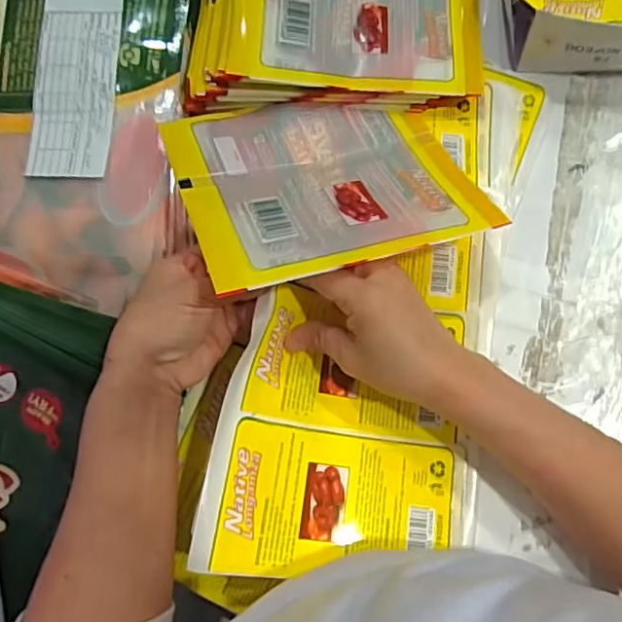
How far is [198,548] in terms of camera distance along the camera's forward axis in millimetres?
320

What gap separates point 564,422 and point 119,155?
0.333m

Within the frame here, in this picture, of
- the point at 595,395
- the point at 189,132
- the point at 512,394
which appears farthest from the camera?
the point at 189,132

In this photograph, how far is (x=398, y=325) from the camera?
1.022 ft

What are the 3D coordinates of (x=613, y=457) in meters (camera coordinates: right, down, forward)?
(0.162, 0.078, 0.298)

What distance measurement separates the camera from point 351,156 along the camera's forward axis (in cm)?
38.6

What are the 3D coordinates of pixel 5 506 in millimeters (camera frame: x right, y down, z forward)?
(-184, 118, 368)

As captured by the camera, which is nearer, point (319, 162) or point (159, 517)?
point (159, 517)

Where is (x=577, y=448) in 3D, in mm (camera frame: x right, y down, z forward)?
(142, 73, 298)

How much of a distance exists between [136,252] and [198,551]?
19.1 centimetres

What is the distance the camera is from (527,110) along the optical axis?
0.404 metres

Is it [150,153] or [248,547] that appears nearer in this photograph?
[248,547]

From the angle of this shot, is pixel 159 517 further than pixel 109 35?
No

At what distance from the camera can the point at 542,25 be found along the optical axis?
372 millimetres

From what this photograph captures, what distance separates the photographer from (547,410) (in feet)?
1.018

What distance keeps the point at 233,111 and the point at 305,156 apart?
7.4 centimetres

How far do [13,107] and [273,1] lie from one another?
19.8cm

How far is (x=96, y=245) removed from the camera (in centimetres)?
39.5

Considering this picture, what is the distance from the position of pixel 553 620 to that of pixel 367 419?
157 mm

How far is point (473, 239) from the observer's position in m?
0.387

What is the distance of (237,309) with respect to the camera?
0.370 metres

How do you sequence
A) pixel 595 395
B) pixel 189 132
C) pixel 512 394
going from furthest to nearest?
1. pixel 189 132
2. pixel 595 395
3. pixel 512 394

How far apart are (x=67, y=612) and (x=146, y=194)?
248 millimetres
